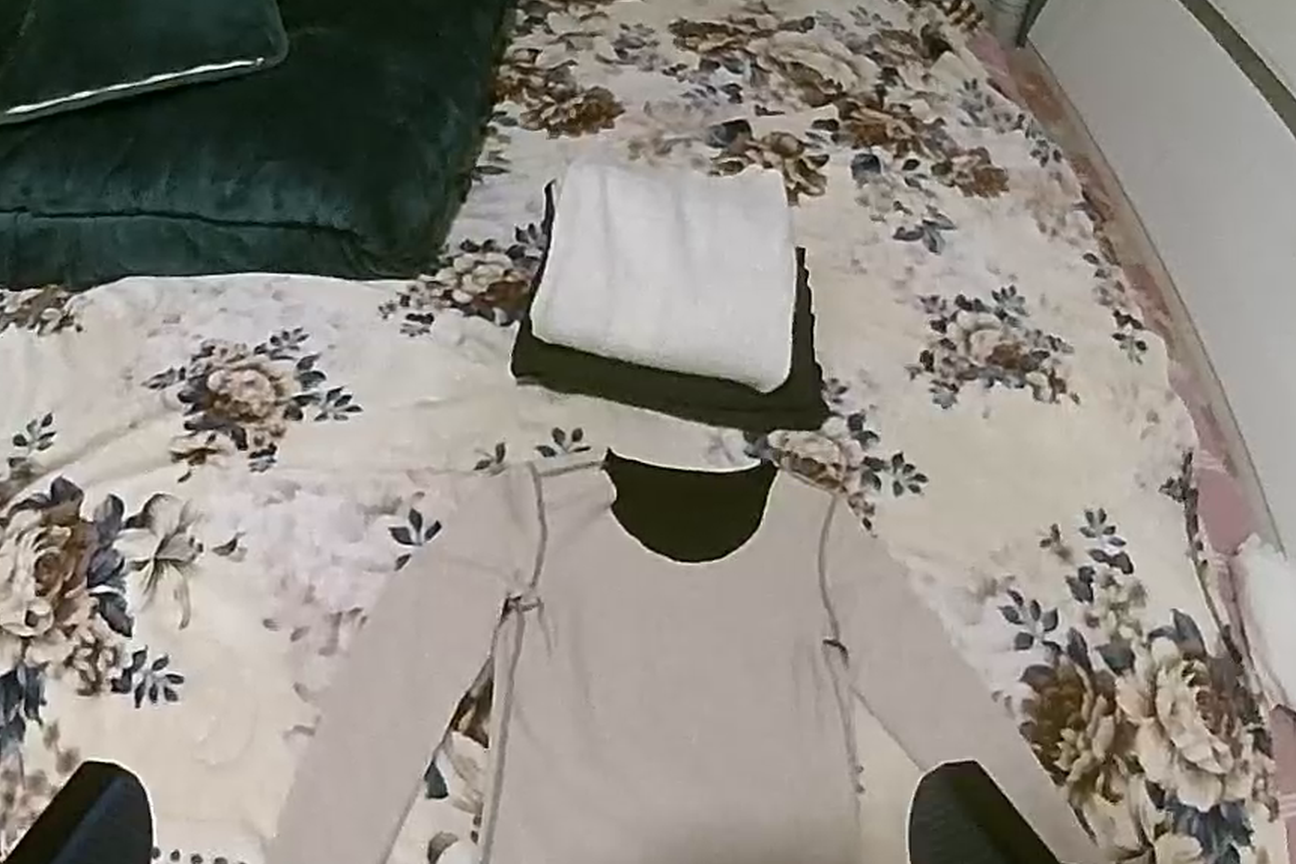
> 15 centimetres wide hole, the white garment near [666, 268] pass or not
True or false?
False.
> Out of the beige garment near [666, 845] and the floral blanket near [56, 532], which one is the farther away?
floral blanket
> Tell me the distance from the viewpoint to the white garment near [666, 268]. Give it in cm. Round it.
84
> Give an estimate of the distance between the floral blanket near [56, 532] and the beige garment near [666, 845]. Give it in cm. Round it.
63
